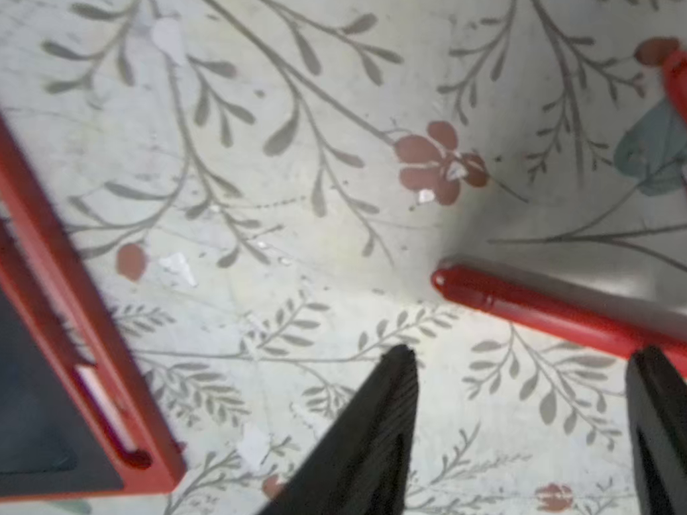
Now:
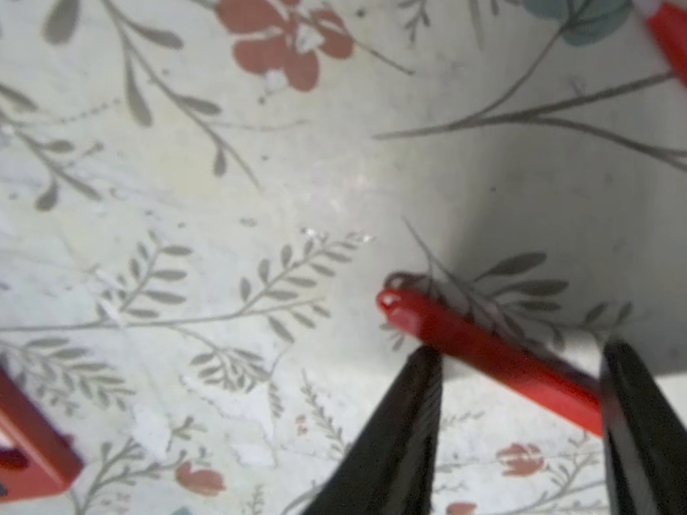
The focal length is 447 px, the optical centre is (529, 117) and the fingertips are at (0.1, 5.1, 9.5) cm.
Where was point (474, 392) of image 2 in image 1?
[526, 438]
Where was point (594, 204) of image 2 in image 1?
[645, 304]
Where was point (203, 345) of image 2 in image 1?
[316, 380]
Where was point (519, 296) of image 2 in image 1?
[576, 366]
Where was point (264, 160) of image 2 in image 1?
[403, 249]
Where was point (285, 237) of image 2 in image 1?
[404, 305]
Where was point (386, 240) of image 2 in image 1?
[482, 315]
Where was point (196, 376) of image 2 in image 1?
[304, 405]
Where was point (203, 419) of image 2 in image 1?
[299, 440]
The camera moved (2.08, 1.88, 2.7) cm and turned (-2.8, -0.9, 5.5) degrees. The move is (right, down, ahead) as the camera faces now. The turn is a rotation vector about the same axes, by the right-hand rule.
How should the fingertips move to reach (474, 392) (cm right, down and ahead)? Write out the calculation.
Match in image 1: (526, 438)
Lens distortion: small
Without the rotation = (526, 438) rotated by (2.8, 0.9, -5.5) degrees = (562, 405)
Shift in x = 562 - 474 = 88 px
Pixels from centre = 562 - 529 = 33 px
Depth = (focal length * move right - pixels from centre * move ahead) / shift = (447 * 2.08 - 33 * 2.7) / 88 = (929.76 - 89.1) / 88 = 840.66 / 88 = 9.6 cm
Right of the camera ~ -1.2 cm
Down from the camera ~ 5.5 cm
From the fingertips = (right, down, depth) - fingertips = (-1.2, 5.5, 9.6) - (0.1, 5.1, 9.5) = (-1.3, 0.4, 0.1) cm
Is that point where the fingertips would close? yes
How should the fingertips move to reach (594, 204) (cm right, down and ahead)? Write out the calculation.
Match in image 1: (645, 304)
Lens distortion: small
Without the rotation = (645, 304) rotated by (2.8, 0.9, -5.5) degrees = (666, 268)
Shift in x = 666 - 594 = 72 px
Pixels from centre = 666 - 529 = 137 px
Depth = (focal length * move right - pixels from centre * move ahead) / shift = (447 * 2.08 - 137 * 2.7) / 72 = (929.76 - 369.9) / 72 = 559.86 / 72 = 7.8 cm
Right of the camera = (x - centre x) * depth / focal length = (594 - 529) * 7.8 / 447 = 1.1 cm
Down from the camera = (y - centre y) * depth / focal length = (204 - 117) * 7.8 / 447 = 1.5 cm
From the fingertips = (right, down, depth) - fingertips = (1.1, 1.5, 7.8) - (0.1, 5.1, 9.5) = (1.0, -3.6, -1.7) cm
Is that point where the fingertips would close? no
